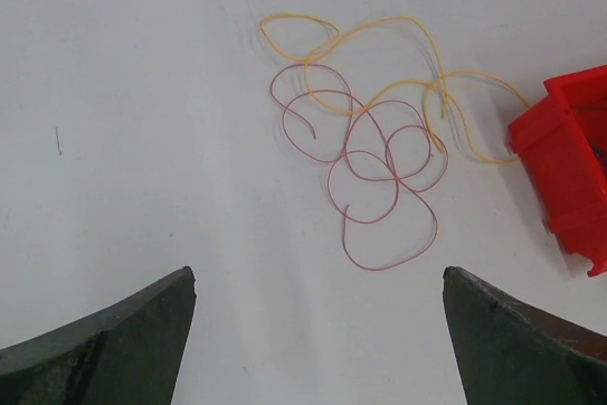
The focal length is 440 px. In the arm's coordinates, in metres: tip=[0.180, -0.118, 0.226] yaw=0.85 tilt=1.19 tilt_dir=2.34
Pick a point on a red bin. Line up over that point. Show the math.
Red bin: at (559, 169)
Where the gripper would land: (267, 328)
Gap right in the image ≈ 0.267 m
Gap up in the image ≈ 0.144 m
Image right, in the arm's axes = (cos(yaw), sin(yaw)) = (cos(0.85), sin(0.85)) = (0.660, 0.751)
Image up, in the arm's axes = (-sin(yaw), cos(yaw)) = (-0.751, 0.660)
Move = gap right × image right + gap up × image up = 0.267 × (0.660, 0.751) + 0.144 × (-0.751, 0.660) = (0.068, 0.296) m
New position = tip + move = (0.180, -0.118) + (0.068, 0.296) = (0.248, 0.178) m
Length of the move = √(0.068² + 0.296²) = 0.304 m
Lined up to begin with (within 0.02 m)? 0.304 ≥ 0.02, so no
